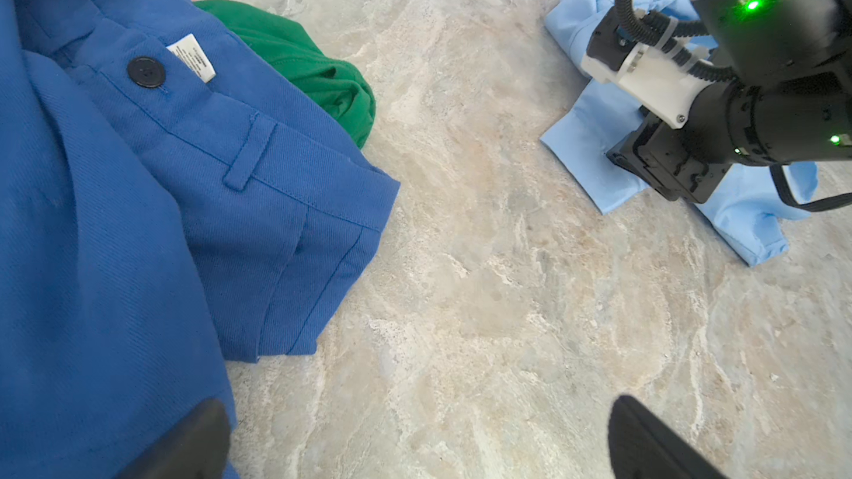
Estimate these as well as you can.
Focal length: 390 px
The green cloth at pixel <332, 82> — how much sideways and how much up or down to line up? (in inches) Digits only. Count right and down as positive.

(-2.5, -0.9)

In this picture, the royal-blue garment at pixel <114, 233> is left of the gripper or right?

left

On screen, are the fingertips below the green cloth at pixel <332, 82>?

yes

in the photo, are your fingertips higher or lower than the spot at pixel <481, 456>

higher

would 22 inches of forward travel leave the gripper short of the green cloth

no

